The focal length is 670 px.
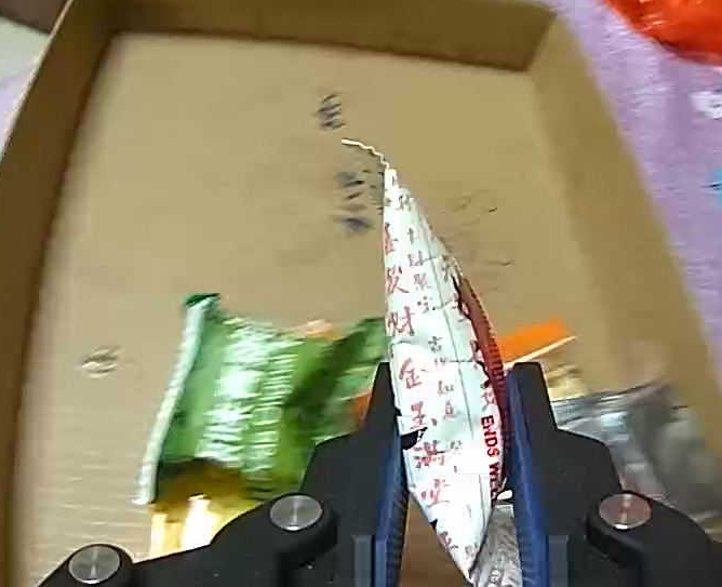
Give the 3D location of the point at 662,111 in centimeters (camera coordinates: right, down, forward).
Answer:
(14.7, -8.7, 29.3)

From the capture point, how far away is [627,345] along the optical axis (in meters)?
0.21

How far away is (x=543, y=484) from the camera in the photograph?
0.09m

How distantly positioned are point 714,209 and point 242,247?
0.657 feet

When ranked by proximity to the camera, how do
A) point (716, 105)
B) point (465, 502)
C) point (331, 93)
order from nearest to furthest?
point (465, 502)
point (331, 93)
point (716, 105)

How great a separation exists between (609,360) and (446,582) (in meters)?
0.10

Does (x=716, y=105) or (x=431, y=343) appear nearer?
(x=431, y=343)

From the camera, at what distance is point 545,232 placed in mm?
239

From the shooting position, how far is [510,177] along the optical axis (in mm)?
250

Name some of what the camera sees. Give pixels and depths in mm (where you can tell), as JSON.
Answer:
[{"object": "green packet", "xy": [248, 400]}, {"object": "open cardboard box", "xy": [291, 0], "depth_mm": 257}]

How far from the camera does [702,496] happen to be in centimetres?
13.8

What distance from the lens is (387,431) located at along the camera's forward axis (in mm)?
100

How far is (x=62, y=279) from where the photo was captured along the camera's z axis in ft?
0.64

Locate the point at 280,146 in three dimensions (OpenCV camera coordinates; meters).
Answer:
(-0.030, -0.053, 0.237)

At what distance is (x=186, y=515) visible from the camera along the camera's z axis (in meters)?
0.16

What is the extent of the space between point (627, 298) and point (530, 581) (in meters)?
0.16

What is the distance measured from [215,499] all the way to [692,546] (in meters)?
0.12

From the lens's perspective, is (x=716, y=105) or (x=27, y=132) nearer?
(x=27, y=132)
